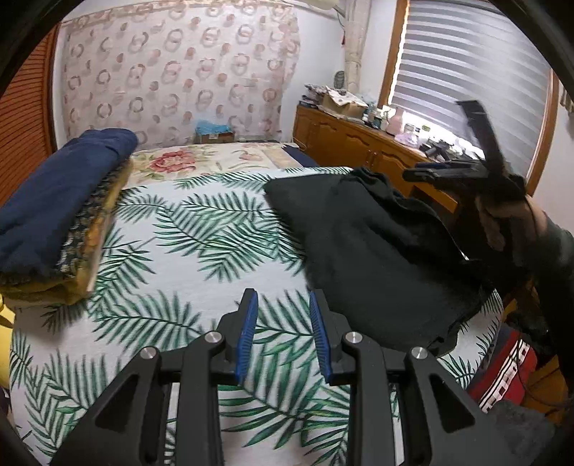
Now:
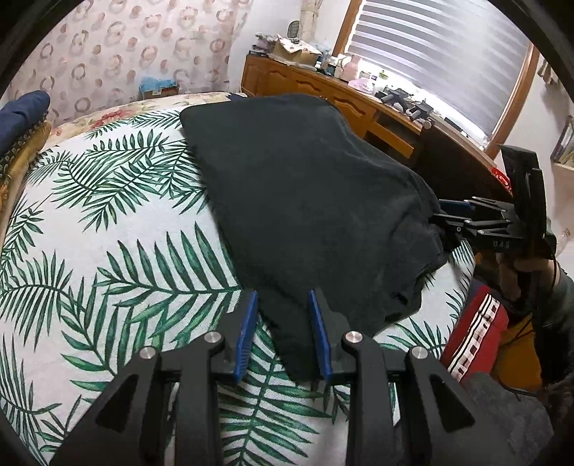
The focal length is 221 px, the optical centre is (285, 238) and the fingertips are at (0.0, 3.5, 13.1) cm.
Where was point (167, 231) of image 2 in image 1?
[285, 288]
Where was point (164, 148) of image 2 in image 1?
[263, 214]
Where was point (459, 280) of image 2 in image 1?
[488, 326]
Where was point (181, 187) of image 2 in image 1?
[288, 254]
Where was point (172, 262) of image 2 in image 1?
[293, 313]
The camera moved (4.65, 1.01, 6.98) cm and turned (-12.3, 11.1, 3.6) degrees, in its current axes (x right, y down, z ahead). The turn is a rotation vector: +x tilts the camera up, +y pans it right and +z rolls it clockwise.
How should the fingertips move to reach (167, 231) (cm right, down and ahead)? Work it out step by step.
Same point in image 1: (285, 288)
Lens distortion: too large to triangulate
Estimated depth ≈ 14.6 cm
Right of the camera ≈ -8.7 cm
Down from the camera ≈ -0.6 cm
Offset = (right, down, depth) - fingertips = (-8.7, -0.6, 14.6) - (0.0, 3.5, 13.1) = (-8.7, -4.1, 1.5) cm
Between the fingers? no
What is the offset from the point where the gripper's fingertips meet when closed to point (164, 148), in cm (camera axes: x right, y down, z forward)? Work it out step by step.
Same point in image 1: (263, 214)
Lens distortion: too large to triangulate
Estimated depth ≈ 21.0 cm
Right of the camera ≈ -13.8 cm
Down from the camera ≈ -10.3 cm
Offset = (right, down, depth) - fingertips = (-13.8, -10.3, 21.0) - (0.0, 3.5, 13.1) = (-13.8, -13.8, 7.9) cm
Between the fingers? no
